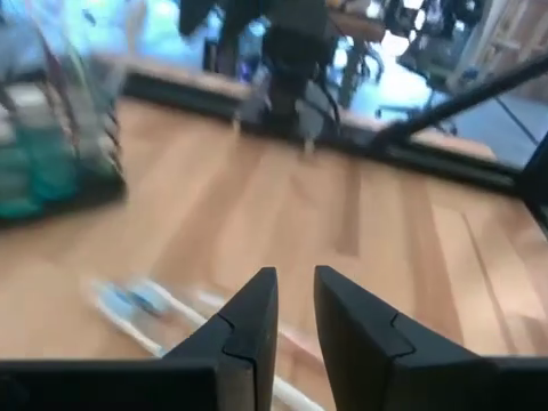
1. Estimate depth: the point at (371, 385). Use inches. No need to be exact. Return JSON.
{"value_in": 3}
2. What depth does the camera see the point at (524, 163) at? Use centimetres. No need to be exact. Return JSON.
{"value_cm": 52}
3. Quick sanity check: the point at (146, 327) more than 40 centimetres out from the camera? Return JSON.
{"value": false}
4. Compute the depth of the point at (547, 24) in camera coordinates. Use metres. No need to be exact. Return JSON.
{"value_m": 3.67}
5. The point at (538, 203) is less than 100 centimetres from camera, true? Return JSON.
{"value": true}
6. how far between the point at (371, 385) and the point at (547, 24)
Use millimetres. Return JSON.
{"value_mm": 4824}
